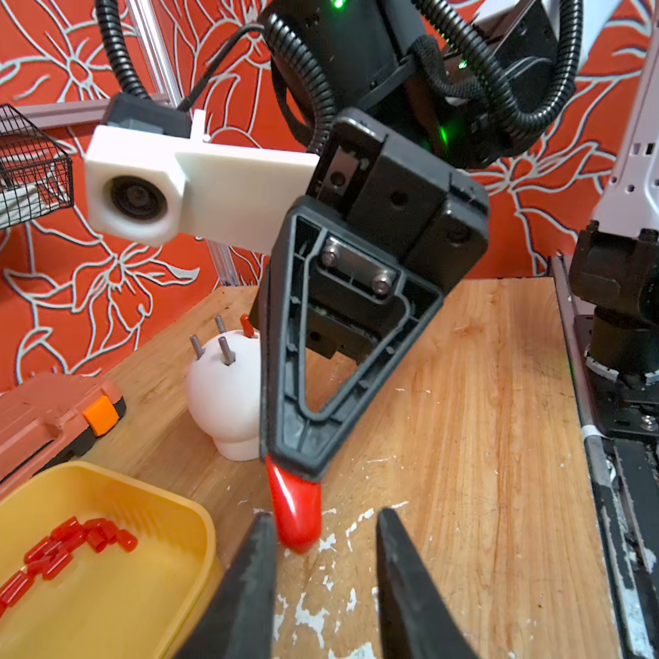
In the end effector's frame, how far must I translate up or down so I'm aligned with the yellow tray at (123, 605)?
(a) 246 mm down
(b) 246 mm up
a
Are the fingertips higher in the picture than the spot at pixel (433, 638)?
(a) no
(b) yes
b
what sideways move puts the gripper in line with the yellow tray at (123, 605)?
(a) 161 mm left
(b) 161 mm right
a
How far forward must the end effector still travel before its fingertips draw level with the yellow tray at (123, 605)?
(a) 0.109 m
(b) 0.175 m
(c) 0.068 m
a
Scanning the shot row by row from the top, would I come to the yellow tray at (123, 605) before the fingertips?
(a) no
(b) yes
a
